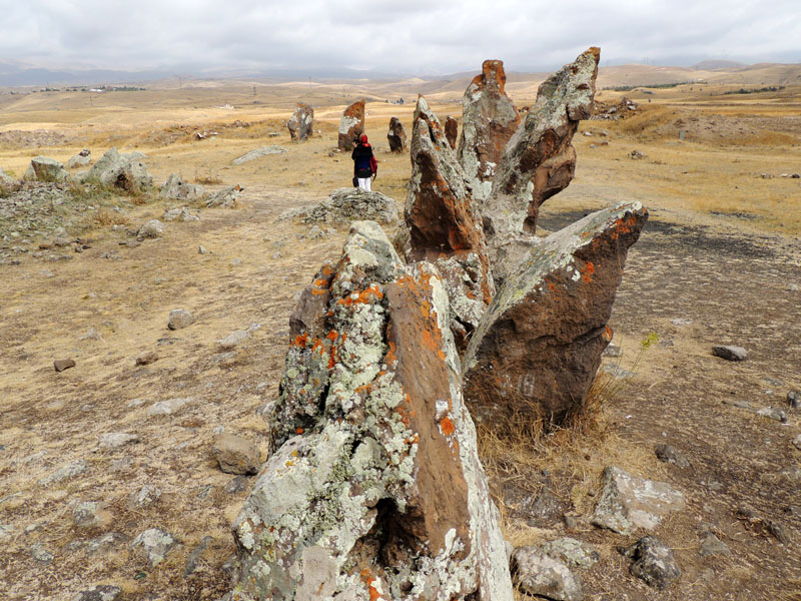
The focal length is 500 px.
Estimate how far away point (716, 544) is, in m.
3.406
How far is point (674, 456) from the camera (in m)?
4.359
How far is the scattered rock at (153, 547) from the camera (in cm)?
343.0
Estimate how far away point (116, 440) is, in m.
4.850
